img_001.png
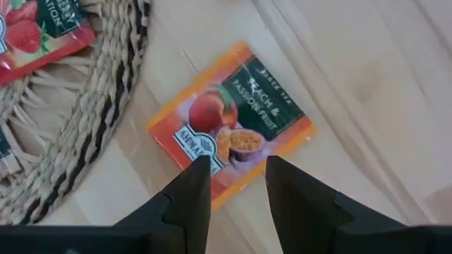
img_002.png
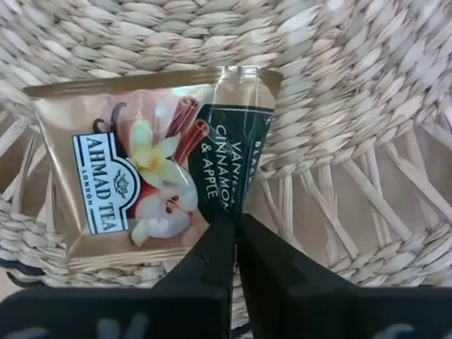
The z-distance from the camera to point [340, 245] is 13.0 cm.
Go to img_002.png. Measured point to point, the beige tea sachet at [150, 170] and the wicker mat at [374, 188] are 8.9 cm apart.
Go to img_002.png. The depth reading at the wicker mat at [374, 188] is 12.7 cm.
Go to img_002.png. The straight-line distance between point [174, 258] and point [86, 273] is 4.1 cm.
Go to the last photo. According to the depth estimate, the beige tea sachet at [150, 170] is 11.1 cm from the camera.
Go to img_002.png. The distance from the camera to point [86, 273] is 12.5 cm.
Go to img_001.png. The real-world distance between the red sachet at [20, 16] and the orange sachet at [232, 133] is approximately 14.5 cm.
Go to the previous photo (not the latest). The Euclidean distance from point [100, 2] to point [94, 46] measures 2.6 cm.
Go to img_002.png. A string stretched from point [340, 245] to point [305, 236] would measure 1.5 cm.
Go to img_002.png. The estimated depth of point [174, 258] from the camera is 11.8 cm.
